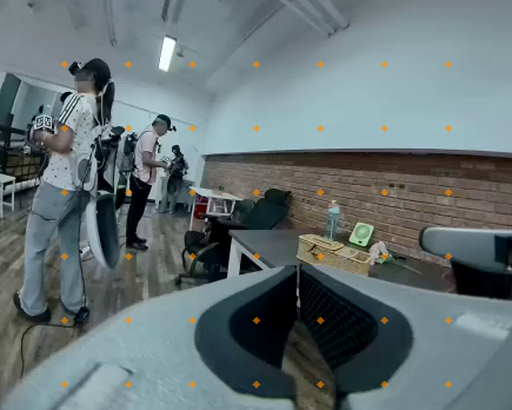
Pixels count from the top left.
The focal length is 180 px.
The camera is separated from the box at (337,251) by 0.69 meters.
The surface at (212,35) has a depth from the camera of 2.24 meters.
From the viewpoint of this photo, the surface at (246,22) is 1.81 meters away.
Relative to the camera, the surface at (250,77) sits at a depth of 2.81 meters.
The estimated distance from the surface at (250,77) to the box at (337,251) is 3.34 meters.
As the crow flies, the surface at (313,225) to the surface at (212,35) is 3.32 meters.
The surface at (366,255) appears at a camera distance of 0.65 meters.
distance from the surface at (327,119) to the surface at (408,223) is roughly 1.04 meters
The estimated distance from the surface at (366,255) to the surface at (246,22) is 3.10 meters.
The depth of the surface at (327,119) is 1.30 meters.
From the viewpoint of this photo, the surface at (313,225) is 1.55 meters away.
